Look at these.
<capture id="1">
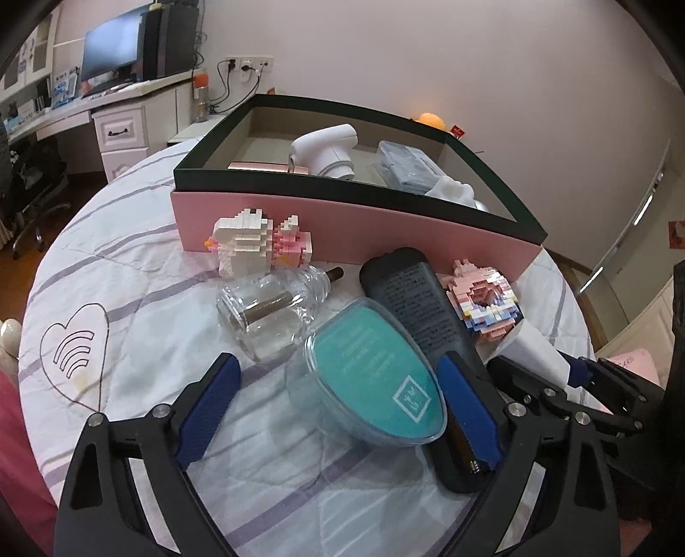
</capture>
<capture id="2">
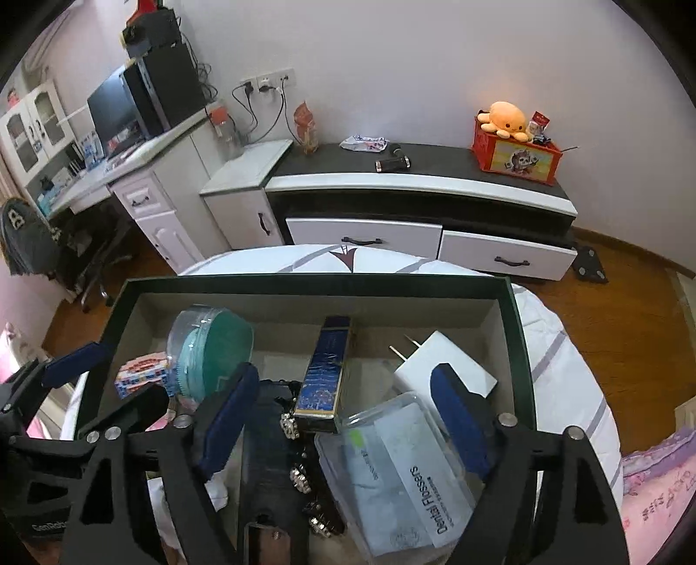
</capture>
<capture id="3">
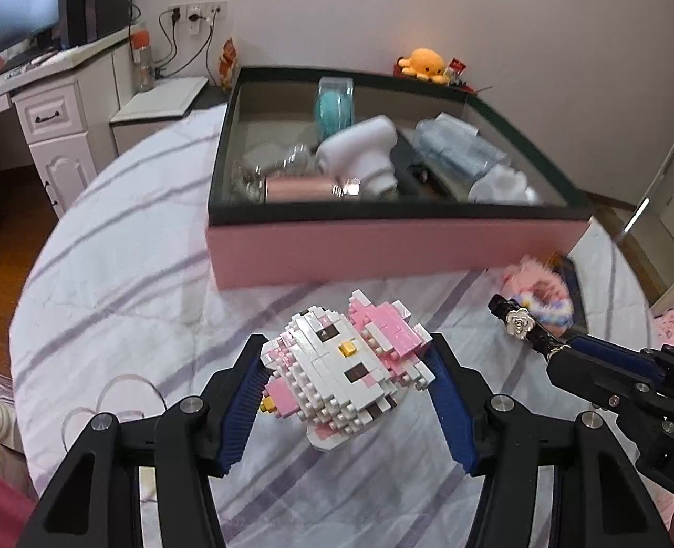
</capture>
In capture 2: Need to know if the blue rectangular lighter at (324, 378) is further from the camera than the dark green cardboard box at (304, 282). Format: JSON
{"result": false}

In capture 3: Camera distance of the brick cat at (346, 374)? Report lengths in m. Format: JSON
{"result_m": 0.091}

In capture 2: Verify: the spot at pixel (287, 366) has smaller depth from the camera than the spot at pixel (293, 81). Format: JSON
{"result": true}

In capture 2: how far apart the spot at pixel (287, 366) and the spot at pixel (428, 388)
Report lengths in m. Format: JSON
{"result_m": 0.095}

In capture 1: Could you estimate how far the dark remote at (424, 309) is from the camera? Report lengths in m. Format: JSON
{"result_m": 0.142}

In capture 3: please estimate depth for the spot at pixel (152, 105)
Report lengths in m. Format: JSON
{"result_m": 0.929}

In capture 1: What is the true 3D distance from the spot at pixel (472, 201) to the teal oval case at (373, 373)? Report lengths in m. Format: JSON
{"result_m": 0.149}

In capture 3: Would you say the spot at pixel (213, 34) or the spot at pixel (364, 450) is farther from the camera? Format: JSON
{"result": "spot at pixel (213, 34)"}

